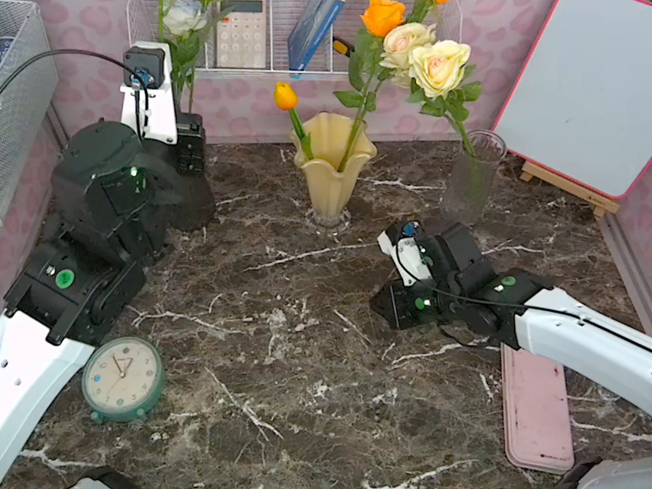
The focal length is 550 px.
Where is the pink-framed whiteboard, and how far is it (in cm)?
(598, 93), 92.6 cm
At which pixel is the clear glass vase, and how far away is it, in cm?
(481, 149), 100.2 cm
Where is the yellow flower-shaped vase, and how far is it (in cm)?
(328, 184), 94.0 cm
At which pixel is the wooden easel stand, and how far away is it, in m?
(600, 205), 1.075 m
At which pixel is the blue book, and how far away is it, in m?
(313, 27), 0.913 m
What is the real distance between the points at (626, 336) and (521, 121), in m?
0.626
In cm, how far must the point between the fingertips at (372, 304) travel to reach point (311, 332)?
15.1
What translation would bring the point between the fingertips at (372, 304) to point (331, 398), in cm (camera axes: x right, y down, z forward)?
-6.3, 15.6, 2.5
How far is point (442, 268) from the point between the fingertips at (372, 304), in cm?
19.9
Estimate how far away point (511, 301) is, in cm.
59.8
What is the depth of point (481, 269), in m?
0.663
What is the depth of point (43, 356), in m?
0.406
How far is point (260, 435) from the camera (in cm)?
83.5
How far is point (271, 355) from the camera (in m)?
0.915
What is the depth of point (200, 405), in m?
0.867
